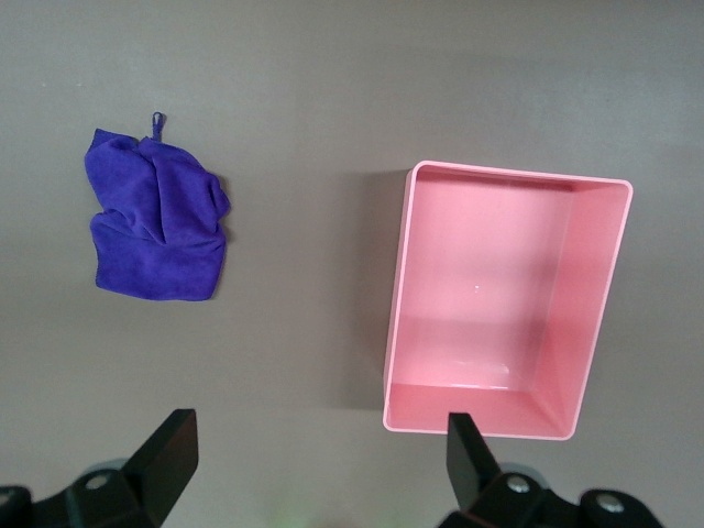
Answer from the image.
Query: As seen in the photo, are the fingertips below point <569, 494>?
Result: No.
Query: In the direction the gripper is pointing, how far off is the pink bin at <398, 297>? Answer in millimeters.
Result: 328 mm.
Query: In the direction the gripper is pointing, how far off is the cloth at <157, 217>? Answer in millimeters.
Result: 353 mm.
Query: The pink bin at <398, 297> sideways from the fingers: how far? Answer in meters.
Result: 0.064 m to the right.
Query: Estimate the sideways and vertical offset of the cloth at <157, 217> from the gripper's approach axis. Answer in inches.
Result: 8.7 in to the left and 3.0 in up.
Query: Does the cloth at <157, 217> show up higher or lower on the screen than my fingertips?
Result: Higher.
